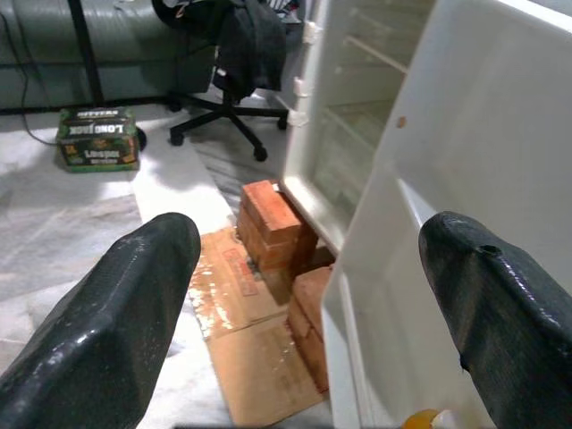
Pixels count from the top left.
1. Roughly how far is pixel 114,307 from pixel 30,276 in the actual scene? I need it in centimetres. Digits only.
111.0
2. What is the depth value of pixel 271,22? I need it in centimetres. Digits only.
119.9
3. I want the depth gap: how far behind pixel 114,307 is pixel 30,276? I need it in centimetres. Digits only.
88.3
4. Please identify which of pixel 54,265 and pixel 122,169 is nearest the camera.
pixel 54,265
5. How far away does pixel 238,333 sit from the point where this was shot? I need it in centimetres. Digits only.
91.6
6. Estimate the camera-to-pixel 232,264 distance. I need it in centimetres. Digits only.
107.5
